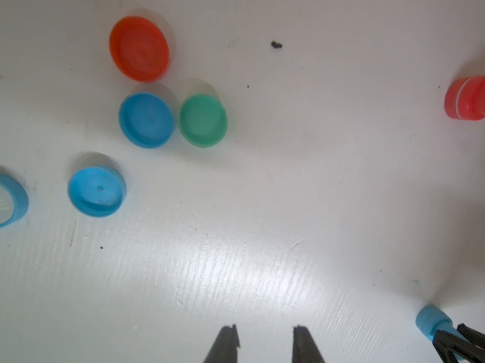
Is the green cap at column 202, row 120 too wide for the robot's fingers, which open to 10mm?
yep
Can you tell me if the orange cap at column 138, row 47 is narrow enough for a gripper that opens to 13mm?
nope
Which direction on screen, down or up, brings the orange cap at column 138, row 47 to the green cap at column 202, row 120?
down
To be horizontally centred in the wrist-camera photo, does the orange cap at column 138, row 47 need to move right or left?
right
